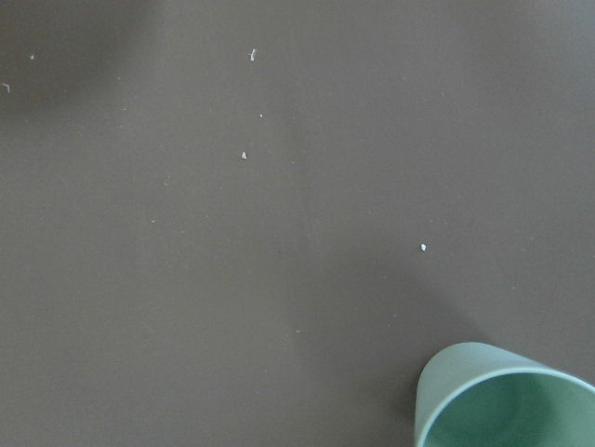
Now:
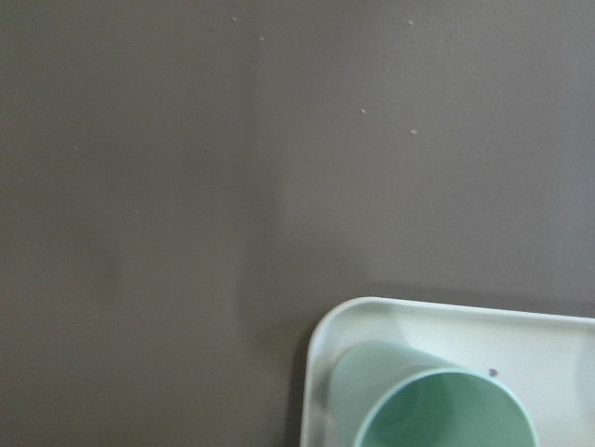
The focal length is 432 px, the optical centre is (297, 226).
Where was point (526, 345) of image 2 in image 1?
out of view
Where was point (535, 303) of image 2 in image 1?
out of view
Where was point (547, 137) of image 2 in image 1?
out of view
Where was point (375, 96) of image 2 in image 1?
out of view
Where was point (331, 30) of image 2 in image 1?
out of view
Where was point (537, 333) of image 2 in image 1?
out of view
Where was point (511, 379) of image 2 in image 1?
out of view
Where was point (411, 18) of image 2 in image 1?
out of view
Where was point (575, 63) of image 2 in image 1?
out of view
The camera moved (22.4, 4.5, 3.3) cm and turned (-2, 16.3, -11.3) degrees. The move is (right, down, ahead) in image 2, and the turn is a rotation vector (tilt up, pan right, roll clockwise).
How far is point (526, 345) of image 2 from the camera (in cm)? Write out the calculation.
Same point in image 1: out of view, so can't triangulate
Depth by eye ≈ 27.2 cm
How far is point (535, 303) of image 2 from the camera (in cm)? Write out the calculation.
Same point in image 1: out of view, so can't triangulate
Depth by eye ≈ 27.4 cm
